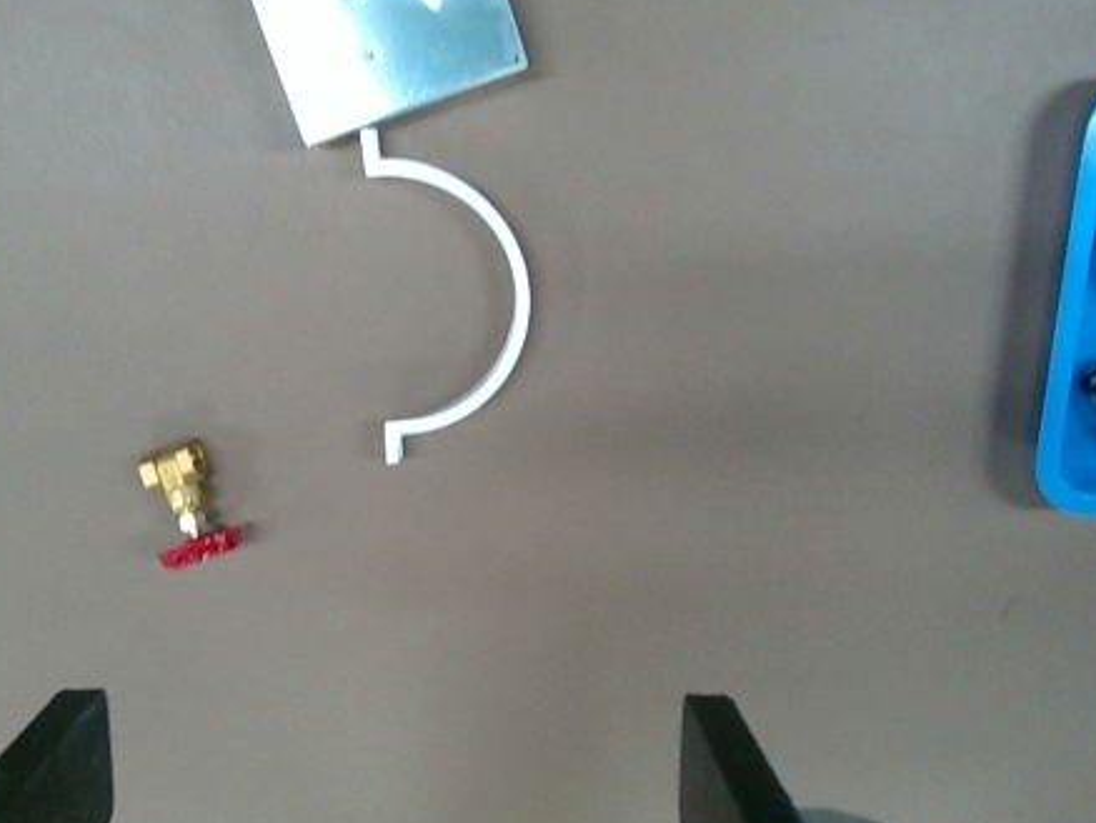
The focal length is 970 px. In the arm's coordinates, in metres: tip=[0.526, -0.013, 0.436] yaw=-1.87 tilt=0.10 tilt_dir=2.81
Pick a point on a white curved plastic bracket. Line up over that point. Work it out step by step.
White curved plastic bracket: pixel (379, 168)
Where the gripper would land: (441, 351)
Offset right in the image ≈ -0.034 m
Offset up in the image ≈ 0.110 m
Image right, in the arm's axes = (cos(yaw), sin(yaw)) = (cos(-1.87), sin(-1.87)) = (-0.295, -0.956)
Image up, in the arm's axes = (-sin(yaw), cos(yaw)) = (0.956, -0.295)
Move = offset right * image right + offset up * image up = -0.034 * (-0.295, -0.956) + 0.110 * (0.956, -0.295) = (0.115, 0.000) m
Goal = tip + move = (0.526, -0.013) + (0.115, 0.000) = (0.641, -0.013) m
Length of the move = sqrt(0.115^2 + 0.000^2) = 0.115 m
Lined up to begin with (within 0.02 m)? 0.115 >= 0.02, so no
